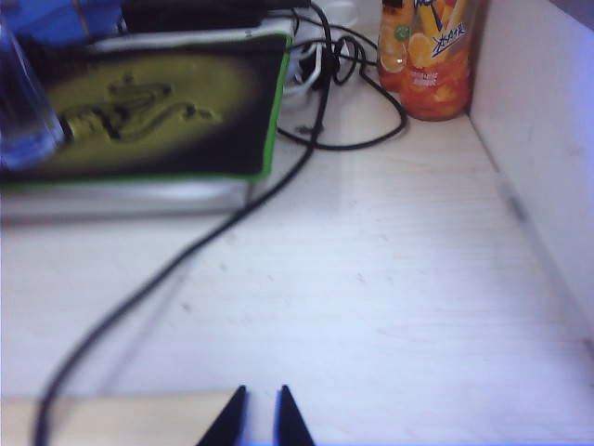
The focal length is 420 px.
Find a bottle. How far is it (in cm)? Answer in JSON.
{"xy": [436, 83], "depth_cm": 38.9}
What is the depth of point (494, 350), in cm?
22.8
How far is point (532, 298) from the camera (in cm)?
25.1
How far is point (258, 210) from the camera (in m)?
0.34
